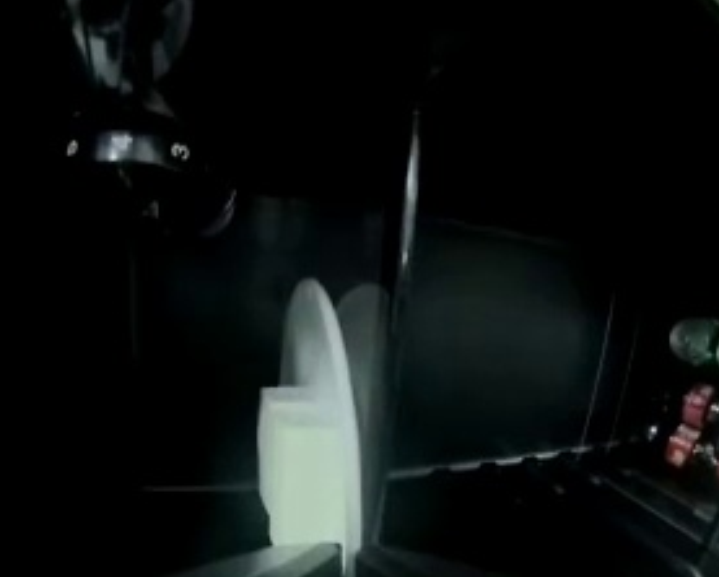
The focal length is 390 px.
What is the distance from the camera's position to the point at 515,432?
1.483ft

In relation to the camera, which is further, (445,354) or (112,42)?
(445,354)

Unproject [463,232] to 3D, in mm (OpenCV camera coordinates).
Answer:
(105, -58, 395)

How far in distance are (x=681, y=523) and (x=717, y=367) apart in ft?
0.646

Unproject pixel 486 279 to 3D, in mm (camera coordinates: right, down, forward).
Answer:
(135, -12, 410)

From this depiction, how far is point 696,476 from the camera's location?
410mm

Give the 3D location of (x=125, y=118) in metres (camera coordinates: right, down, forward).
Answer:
(-0.053, -0.041, 0.082)

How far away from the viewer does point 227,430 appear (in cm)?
34.6

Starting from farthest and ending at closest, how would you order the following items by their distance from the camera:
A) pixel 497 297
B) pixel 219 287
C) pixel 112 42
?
pixel 497 297, pixel 219 287, pixel 112 42

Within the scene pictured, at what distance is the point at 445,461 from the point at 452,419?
5.6cm

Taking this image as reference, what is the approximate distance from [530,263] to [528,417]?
193mm

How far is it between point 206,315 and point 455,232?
251mm

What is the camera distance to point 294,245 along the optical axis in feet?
1.137

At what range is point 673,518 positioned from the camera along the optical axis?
1.101ft

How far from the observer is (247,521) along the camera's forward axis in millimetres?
306

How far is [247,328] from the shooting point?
1.128ft

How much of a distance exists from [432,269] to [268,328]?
170 millimetres

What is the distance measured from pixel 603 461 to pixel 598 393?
10.0 centimetres

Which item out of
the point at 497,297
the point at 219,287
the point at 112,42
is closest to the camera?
the point at 112,42

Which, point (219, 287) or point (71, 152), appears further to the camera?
point (219, 287)

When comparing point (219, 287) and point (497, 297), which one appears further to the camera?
point (497, 297)

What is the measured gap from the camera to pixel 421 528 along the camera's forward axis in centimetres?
32.6

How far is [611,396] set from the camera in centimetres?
49.4
